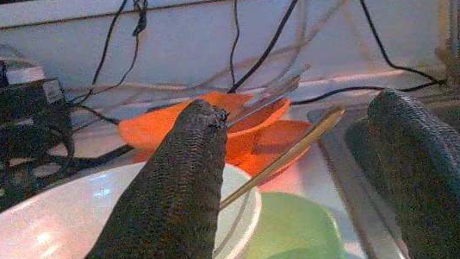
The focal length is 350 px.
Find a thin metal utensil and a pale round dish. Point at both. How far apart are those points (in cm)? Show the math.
Thin metal utensil: at (329, 120), depth ~ 20.3 cm
Pale round dish: at (46, 234), depth ~ 22.3 cm
Difference in the image plane ~ 19.3 cm
Depth difference = 22.3 - 20.3 = 2.0 cm
Straight-line distance = sqrt(difference in the image plane**2 + depth difference**2) = sqrt(19.3**2 + 2.0**2) = 19.4 cm
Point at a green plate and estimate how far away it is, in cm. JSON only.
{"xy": [295, 254], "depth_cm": 23.7}
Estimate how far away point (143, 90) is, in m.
0.61
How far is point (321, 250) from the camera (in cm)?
23.0
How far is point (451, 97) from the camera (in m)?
0.57
